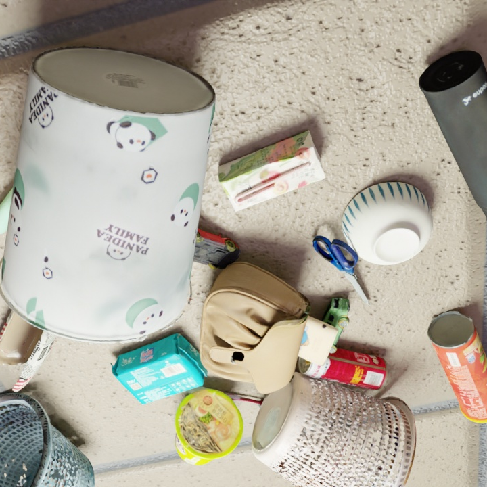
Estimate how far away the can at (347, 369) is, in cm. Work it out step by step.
Edge pixels: (300, 358), (386, 375)
Actual size parallel to the image plane ≈ 14.1 cm
Size in pixels = sqrt((386 - 300)^2 + (375 - 358)^2) = 88 px
Focal length ≈ 620 px
Distance from the camera = focal length * actual size / size in pixels = 620 * 14.1 / 88 = 99.3 cm
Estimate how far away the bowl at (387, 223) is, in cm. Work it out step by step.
Edge pixels: (341, 223), (432, 223)
Actual size parallel to the image plane ≈ 12.0 cm
Size in pixels = 432 - 341 = 91 px
Distance from the camera = focal length * actual size / size in pixels = 620 * 12.0 / 91 = 81.8 cm
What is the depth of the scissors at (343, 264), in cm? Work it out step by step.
Edge pixels: (312, 240), (368, 300)
Actual size parallel to the image plane ≈ 11.7 cm
Size in pixels = sqrt((368 - 312)^2 + (300 - 240)^2) = 82 px
Distance from the camera = focal length * actual size / size in pixels = 620 * 11.7 / 82 = 88.5 cm
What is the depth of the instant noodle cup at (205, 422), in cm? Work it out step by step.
Edge pixels: (205, 388), (205, 464)
Actual size parallel to the image plane ≈ 12.7 cm
Size in pixels = 464 - 388 = 76 px
Distance from the camera = focal length * actual size / size in pixels = 620 * 12.7 / 76 = 103.6 cm
